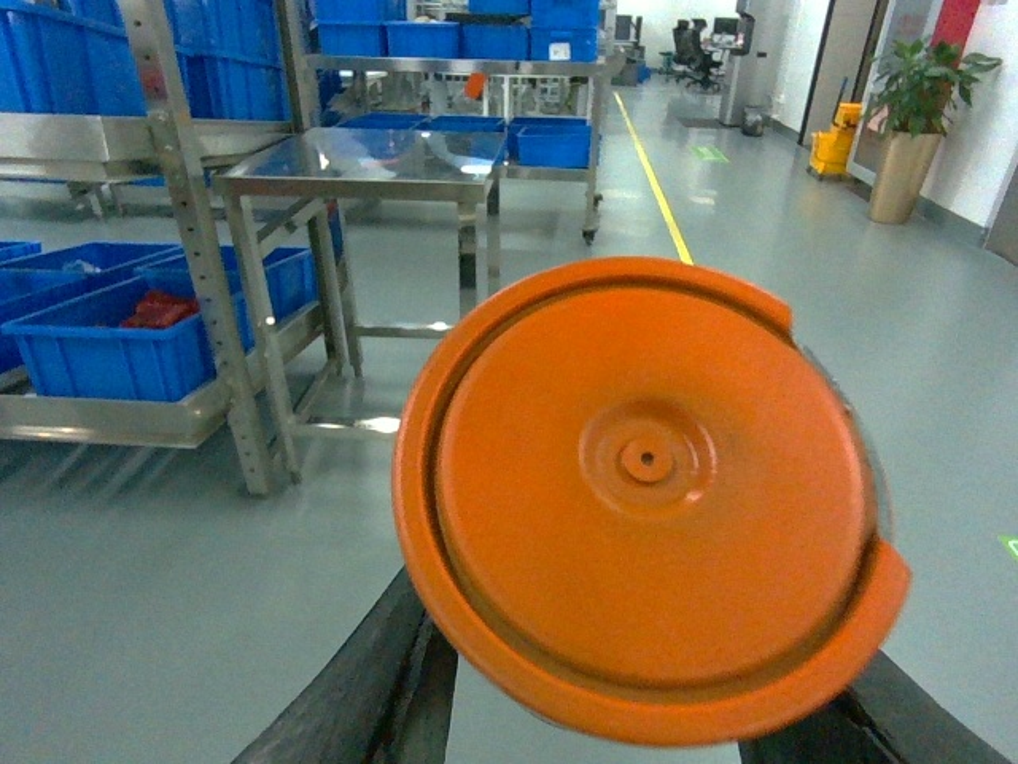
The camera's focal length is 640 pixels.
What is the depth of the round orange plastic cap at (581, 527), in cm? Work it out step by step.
Actual size ≈ 4.8 cm
Edge pixels: (415, 585), (856, 432)
Size in pixels = √((856 − 415)² + (585 − 432)²) = 467 px
Depth = focal length × actual size ÷ size in pixels = 640 × 4.8 ÷ 467 = 6.6 cm
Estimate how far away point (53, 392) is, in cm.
133.9
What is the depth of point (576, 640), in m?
0.064
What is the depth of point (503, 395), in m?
0.067
